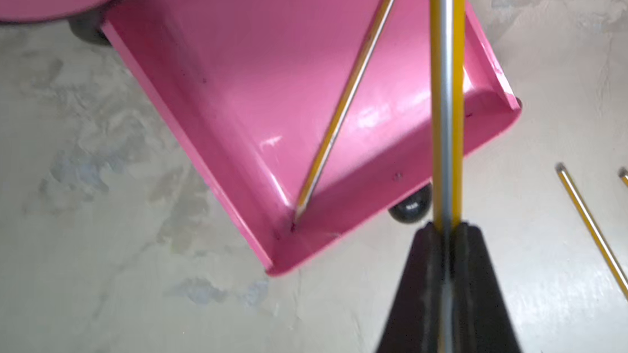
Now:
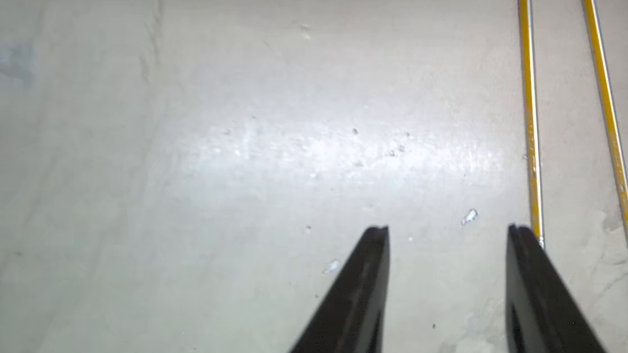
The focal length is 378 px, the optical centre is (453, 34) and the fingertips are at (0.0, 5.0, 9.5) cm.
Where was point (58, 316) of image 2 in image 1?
out of view
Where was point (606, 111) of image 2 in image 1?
out of view
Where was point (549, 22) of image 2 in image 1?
[609, 214]
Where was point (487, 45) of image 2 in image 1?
[570, 255]
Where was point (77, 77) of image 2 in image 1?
out of view
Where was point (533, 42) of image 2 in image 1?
[602, 235]
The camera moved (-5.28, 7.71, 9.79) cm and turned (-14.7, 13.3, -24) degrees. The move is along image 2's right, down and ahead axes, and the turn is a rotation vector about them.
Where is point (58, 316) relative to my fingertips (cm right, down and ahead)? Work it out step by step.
In image 1: out of view, so can't triangulate
Depth by eye ≈ 17.1 cm
Right of the camera ≈ -17.9 cm
Down from the camera ≈ 12.0 cm
Offset = (right, down, depth) − fingertips = (-17.9, 12.0, 17.1) − (0.0, 5.0, 9.5) = (-17.9, 7.0, 7.6) cm
Between the fingers? no
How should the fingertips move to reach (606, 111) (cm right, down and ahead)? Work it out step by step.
In image 1: out of view, so can't triangulate
Depth by eye ≈ 23.3 cm
Right of the camera ≈ 9.5 cm
Down from the camera ≈ 4.4 cm
Offset = (right, down, depth) − fingertips = (9.5, 4.4, 23.3) − (0.0, 5.0, 9.5) = (9.5, -0.6, 13.8) cm
Between the fingers? no
